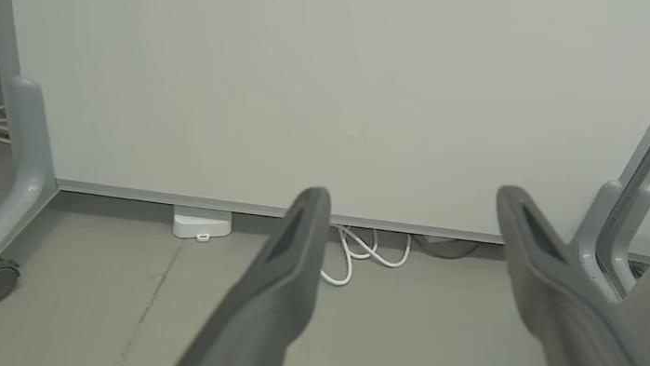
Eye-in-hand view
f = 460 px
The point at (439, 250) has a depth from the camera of 88.7 centimeters.
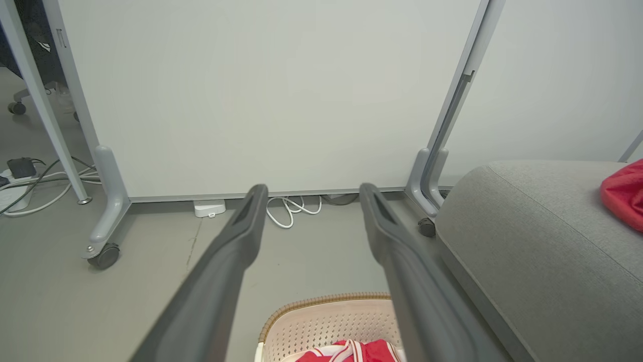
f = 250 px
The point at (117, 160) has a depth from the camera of 63.6 centimeters.
